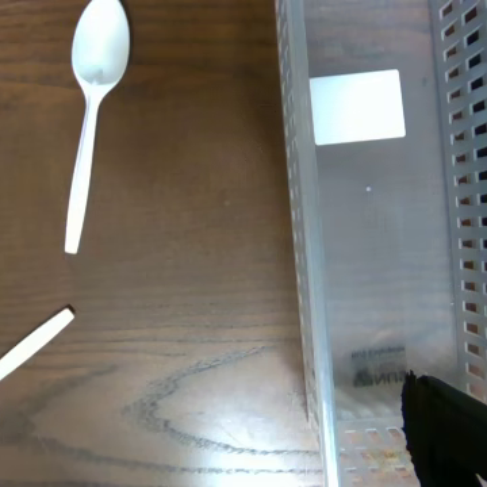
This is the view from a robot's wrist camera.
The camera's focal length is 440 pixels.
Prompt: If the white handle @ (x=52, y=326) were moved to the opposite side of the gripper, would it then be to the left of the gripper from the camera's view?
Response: no

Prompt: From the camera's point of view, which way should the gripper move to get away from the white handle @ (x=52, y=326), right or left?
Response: right

